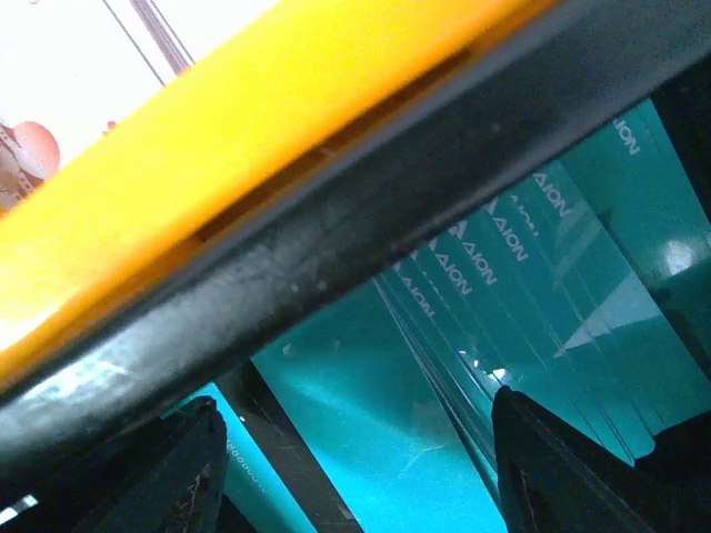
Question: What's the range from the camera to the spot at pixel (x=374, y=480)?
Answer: 11.8 centimetres

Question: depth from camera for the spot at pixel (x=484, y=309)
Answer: 10.6 centimetres

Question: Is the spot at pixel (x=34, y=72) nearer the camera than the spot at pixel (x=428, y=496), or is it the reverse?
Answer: the spot at pixel (x=34, y=72)

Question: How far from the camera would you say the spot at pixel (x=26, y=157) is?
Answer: 9.9 centimetres

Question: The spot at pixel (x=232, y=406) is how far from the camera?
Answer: 11.2 centimetres

